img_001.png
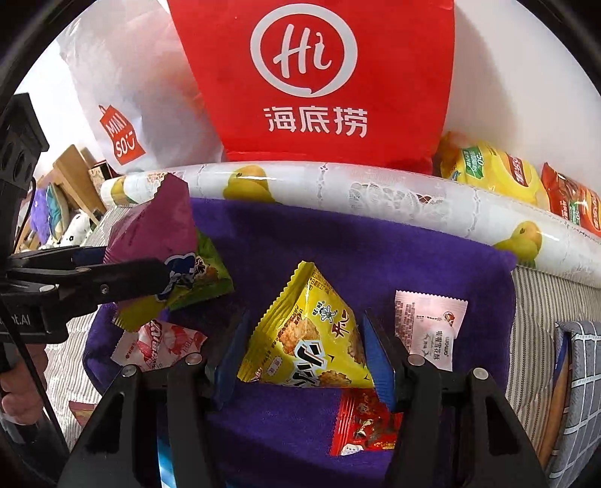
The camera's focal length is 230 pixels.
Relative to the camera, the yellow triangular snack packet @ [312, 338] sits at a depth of 0.094 m.
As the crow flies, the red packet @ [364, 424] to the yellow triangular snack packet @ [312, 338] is 0.073 m.
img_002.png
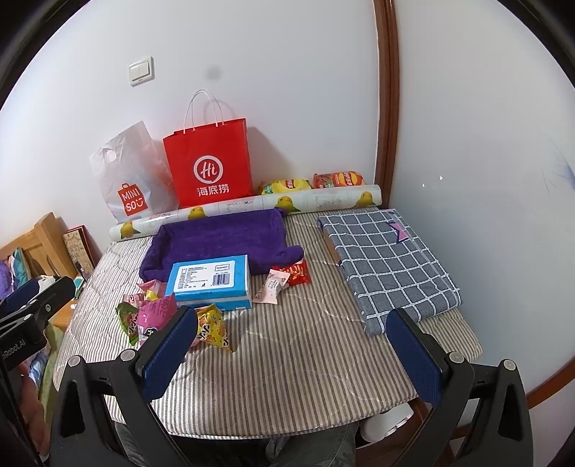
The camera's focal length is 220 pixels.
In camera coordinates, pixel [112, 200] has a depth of 0.537 m.
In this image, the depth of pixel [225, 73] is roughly 0.525 m.
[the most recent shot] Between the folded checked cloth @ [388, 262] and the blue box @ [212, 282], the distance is 0.346 m.
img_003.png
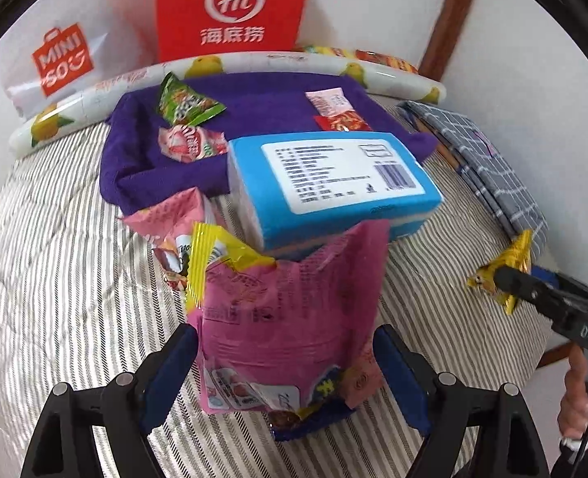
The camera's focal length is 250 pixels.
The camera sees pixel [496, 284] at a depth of 0.142 m.
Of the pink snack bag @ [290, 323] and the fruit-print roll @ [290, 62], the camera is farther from the fruit-print roll.
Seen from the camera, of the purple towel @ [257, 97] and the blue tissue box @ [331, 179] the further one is the purple towel.
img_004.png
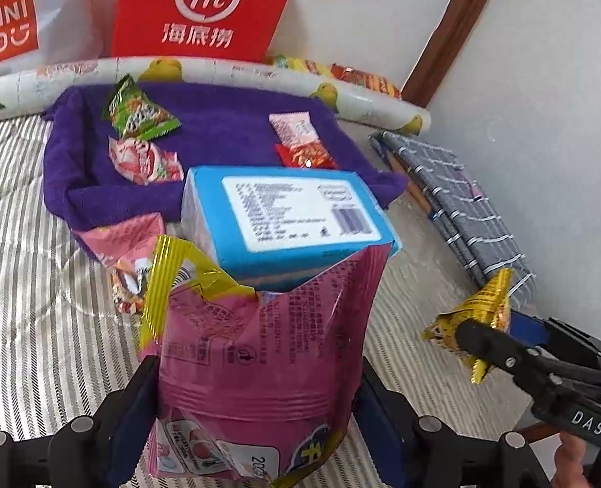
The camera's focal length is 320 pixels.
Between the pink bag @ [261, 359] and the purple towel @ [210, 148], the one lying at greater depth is the purple towel.
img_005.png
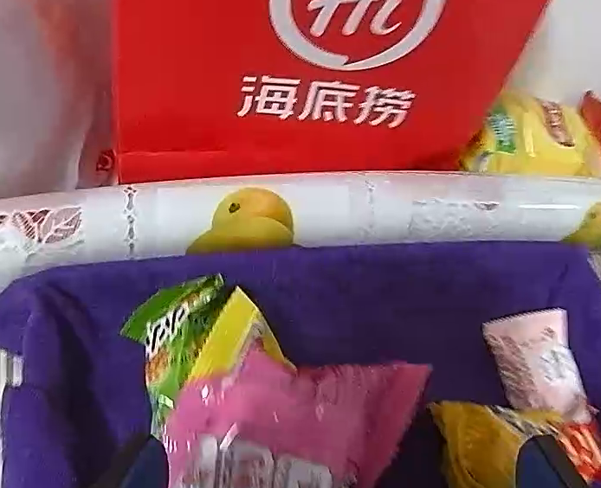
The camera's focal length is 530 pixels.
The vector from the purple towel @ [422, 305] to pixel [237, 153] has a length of 0.140 m.
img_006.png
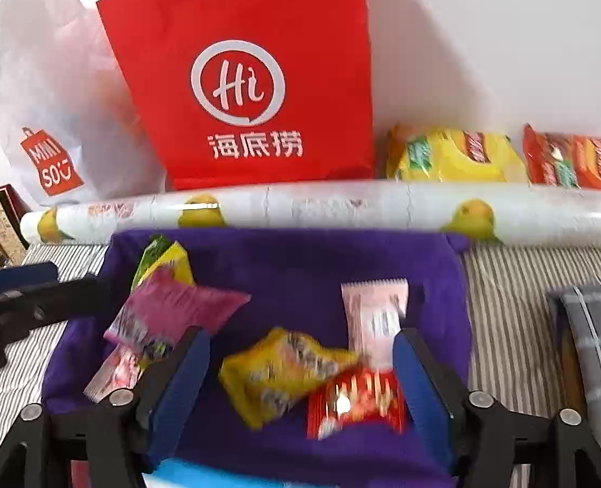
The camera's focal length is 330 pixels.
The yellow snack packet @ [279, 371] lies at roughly 0.195 m from the camera.
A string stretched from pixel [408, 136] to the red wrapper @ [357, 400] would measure 0.280 m.
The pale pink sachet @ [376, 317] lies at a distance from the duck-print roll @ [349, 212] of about 0.092 m.
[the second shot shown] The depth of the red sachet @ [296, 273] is 0.422 m.
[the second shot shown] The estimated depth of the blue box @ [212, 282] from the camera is 0.361 m.
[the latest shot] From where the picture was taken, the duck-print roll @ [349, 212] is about 0.279 m away.
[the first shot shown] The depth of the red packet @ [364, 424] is 0.107 m.
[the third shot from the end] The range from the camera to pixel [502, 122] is 0.574 m.
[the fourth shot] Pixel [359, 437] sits 0.193 m from the camera.
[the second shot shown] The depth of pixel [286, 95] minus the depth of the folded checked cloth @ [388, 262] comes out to 0.170 m.
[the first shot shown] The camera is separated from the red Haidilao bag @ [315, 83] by 0.143 m.
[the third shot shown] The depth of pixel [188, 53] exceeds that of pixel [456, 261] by 0.061 m.
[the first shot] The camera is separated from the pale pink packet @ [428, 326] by 0.133 m.
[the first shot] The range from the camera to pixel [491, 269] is 0.134 m.
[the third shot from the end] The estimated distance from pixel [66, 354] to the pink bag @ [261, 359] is 0.148 m.
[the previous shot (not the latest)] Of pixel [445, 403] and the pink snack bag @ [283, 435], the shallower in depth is the pink snack bag @ [283, 435].
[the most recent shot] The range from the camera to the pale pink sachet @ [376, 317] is 0.240 m.
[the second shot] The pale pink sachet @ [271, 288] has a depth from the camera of 0.397 m.
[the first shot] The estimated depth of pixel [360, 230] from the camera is 0.177 m.
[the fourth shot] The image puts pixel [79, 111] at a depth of 0.248 m.
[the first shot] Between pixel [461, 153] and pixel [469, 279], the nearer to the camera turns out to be pixel [469, 279].
